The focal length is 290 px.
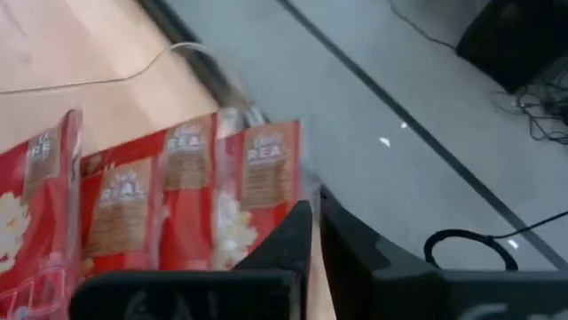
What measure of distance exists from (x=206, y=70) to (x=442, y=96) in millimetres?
1685

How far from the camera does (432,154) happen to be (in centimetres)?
141.5

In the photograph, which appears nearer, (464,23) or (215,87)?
(215,87)

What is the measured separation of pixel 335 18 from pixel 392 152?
955 mm

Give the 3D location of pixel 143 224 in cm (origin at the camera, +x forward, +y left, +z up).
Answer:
(16.0, 7.9, -3.5)

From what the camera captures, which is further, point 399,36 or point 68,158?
point 399,36

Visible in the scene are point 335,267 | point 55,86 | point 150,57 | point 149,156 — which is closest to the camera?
point 335,267

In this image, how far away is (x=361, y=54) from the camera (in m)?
1.66

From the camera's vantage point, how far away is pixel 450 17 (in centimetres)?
203.4

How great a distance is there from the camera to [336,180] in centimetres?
124.0

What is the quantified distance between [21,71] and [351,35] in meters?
1.75

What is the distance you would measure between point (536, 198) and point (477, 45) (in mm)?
977

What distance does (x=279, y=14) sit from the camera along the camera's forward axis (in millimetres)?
1687

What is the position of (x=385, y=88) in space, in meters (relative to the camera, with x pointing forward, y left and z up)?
(1.563, -0.551, 0.399)

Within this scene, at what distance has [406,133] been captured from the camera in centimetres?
144.5

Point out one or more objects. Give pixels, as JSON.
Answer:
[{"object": "outermost bag", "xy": [266, 151]}]

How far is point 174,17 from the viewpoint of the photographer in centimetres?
30.3

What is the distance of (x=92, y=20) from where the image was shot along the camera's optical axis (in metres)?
0.30
